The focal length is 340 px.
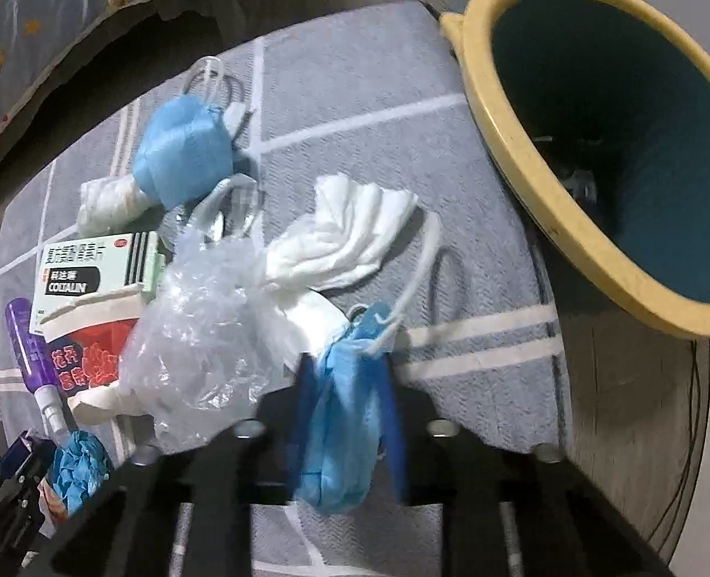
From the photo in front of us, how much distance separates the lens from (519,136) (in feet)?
0.39

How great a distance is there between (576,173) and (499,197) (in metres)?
0.24

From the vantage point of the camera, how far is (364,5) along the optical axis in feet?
1.54

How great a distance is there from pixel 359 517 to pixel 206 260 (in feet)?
0.47

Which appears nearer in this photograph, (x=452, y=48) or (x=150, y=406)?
(x=150, y=406)

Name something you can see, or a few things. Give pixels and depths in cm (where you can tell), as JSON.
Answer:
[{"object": "blue face mask", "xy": [340, 430], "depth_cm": 11.0}, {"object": "yellow-rimmed teal bin", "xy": [685, 302]}, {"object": "white mask", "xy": [344, 241], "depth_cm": 15.6}, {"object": "clear plastic bag", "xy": [200, 330]}]

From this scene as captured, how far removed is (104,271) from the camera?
16.9cm

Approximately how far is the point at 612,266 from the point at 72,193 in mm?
376

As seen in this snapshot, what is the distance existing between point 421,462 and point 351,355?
5.4cm

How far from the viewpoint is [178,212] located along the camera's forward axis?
7.30 inches

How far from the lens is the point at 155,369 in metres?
0.12

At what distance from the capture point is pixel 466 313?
14.5cm

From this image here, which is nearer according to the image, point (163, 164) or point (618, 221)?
point (163, 164)

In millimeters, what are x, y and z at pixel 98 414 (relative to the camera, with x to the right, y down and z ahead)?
(-138, 69, 137)

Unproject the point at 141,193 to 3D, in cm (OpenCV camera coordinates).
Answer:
(-13.0, -5.8, 17.4)

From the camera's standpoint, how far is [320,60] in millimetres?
183

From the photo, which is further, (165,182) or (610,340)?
(610,340)

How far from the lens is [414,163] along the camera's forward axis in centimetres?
16.0
